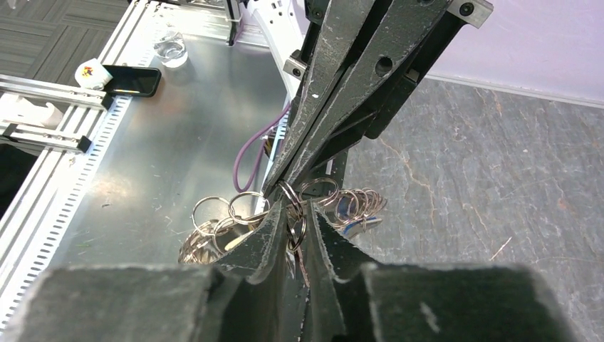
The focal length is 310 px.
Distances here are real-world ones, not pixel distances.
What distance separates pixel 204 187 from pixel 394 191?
1.236 ft

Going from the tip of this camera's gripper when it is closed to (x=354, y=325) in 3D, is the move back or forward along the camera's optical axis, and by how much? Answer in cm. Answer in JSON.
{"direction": "back", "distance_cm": 10.7}

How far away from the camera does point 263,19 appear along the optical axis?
45.8 centimetres

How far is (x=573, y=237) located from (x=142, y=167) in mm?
855

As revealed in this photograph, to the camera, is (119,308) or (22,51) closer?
(119,308)

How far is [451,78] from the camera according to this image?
728 mm

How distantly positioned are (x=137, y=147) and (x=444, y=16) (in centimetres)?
63.7

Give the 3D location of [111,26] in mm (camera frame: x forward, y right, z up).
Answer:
(1835, -1143, 880)

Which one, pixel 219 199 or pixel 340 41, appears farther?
pixel 219 199

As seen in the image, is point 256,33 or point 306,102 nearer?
point 306,102

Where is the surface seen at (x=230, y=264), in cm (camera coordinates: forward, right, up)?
(7.6, -1.7, -2.3)

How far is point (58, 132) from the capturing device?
0.617m

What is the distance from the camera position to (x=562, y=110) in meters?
0.699

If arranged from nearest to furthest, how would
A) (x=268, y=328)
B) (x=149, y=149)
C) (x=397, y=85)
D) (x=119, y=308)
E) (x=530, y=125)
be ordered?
(x=119, y=308), (x=268, y=328), (x=397, y=85), (x=149, y=149), (x=530, y=125)

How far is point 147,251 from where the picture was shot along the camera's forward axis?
21.89 inches

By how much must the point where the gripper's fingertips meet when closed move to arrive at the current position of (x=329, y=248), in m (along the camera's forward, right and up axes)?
(-0.061, 0.010, -0.004)

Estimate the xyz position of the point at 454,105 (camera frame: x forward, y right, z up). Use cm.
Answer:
(69.7, 35.0, 15.0)

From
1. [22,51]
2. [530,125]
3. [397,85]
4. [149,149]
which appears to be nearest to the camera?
[397,85]

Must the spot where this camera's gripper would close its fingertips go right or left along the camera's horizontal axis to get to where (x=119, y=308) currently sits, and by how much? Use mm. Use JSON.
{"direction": "left", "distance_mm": 17}

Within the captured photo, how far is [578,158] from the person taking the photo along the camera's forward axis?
0.651 metres

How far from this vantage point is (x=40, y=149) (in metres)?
0.647

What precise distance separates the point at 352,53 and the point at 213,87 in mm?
615

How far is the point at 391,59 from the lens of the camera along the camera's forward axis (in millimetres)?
137

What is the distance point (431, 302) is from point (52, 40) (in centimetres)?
242.6

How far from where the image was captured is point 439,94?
27.93 inches

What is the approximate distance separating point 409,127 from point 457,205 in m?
0.192

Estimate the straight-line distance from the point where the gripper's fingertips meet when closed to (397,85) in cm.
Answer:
8.7
